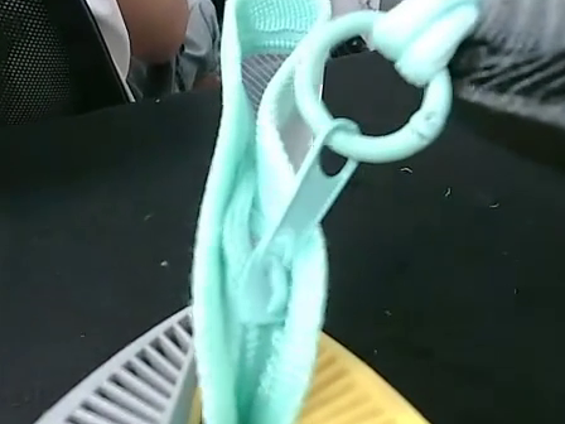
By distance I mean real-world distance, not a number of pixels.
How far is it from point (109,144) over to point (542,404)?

15.1 in.

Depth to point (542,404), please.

11.1 in.

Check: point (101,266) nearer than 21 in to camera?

Yes.

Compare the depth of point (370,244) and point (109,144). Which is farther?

Point (109,144).

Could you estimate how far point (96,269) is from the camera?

15.8 in.

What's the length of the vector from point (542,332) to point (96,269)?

11.3 in.

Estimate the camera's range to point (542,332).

12.3 in.

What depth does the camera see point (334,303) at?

13.6 in.

